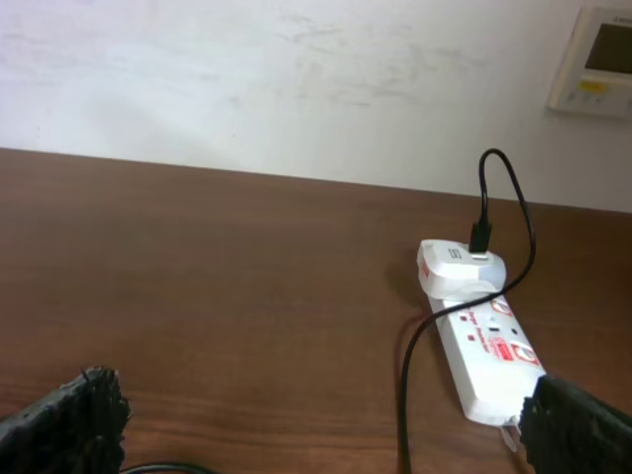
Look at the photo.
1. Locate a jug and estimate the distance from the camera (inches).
I can't spot any jug.
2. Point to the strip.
x=490, y=362
